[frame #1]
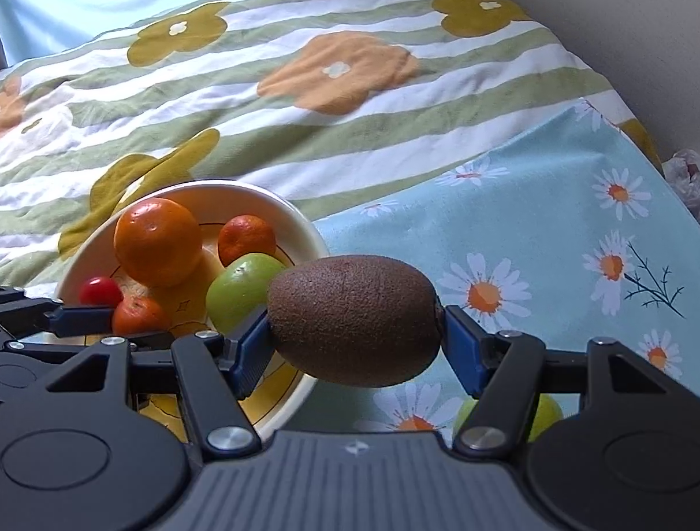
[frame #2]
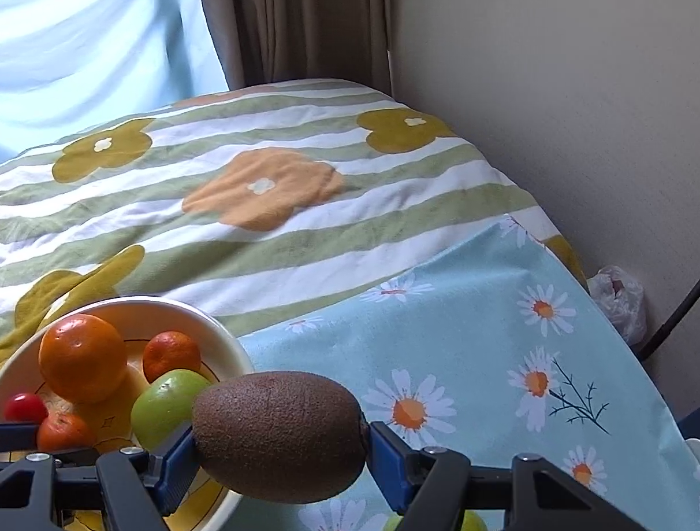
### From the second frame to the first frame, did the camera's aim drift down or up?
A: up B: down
B

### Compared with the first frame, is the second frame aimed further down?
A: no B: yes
A

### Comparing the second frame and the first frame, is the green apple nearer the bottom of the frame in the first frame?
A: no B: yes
A

